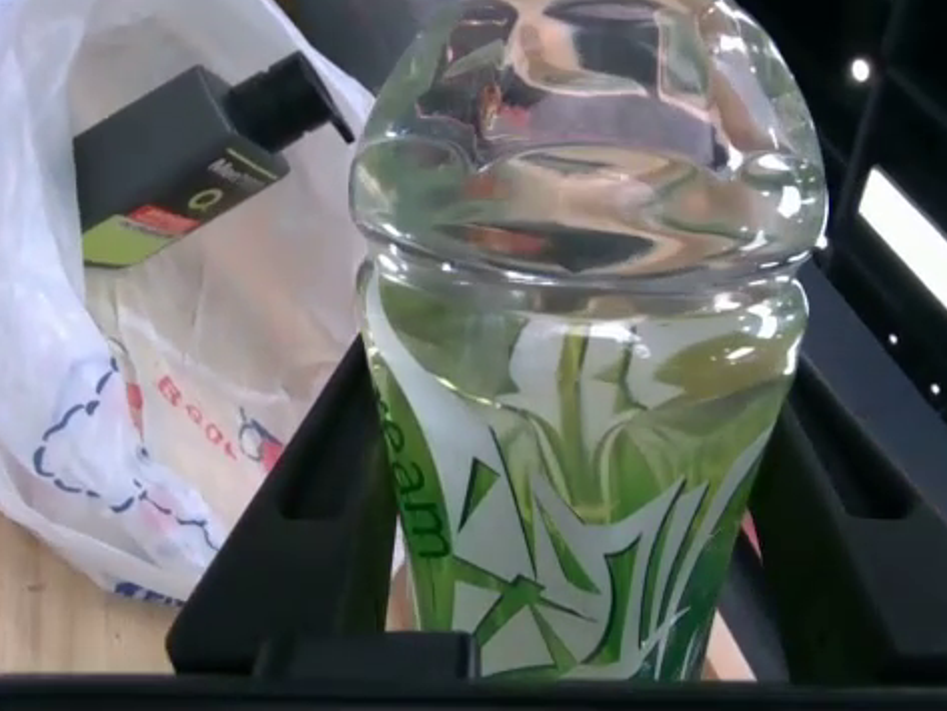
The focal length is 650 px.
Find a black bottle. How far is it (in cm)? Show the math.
Location: (179, 157)
Opposite edges: (81, 213), (317, 78)
Apparent size = √((317 - 81)² + (213 - 78)²) = 272 px
Actual size ≈ 10.8 cm
Depth = focal length · actual size / apparent size = 650 · 10.8 / 272 = 25.8 cm
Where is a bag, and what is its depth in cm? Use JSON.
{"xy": [105, 393], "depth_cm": 21.2}
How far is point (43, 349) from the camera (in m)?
0.197
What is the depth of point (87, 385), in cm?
20.6
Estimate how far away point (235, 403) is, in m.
0.344
